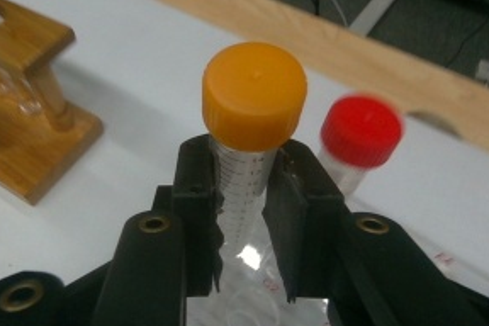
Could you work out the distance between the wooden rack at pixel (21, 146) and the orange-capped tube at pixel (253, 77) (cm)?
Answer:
The distance is about 20.7 centimeters.
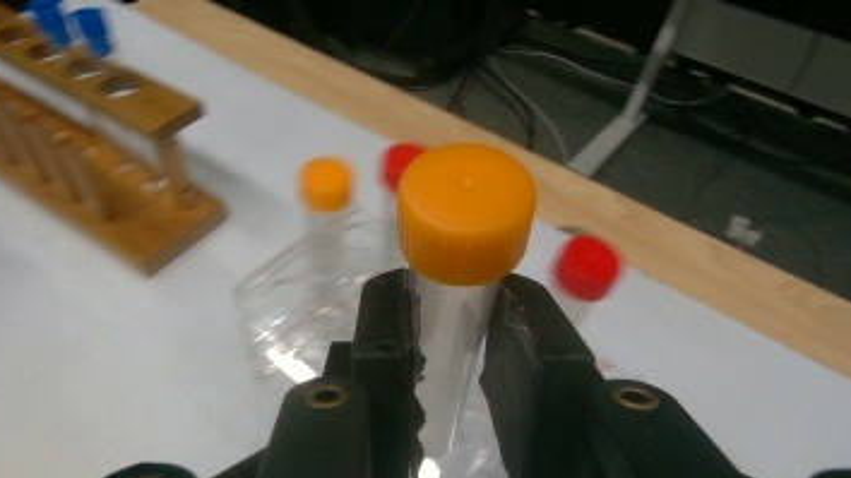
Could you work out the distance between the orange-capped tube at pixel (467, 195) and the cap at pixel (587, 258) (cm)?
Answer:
The distance is about 12.0 centimeters.
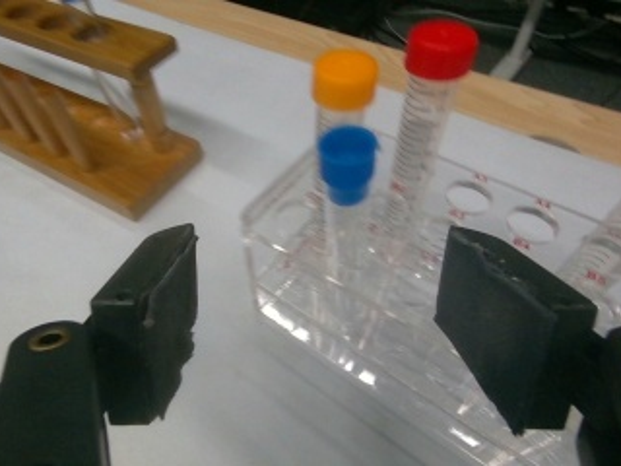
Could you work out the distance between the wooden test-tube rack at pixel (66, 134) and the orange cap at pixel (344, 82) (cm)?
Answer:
The distance is about 18.0 centimeters.
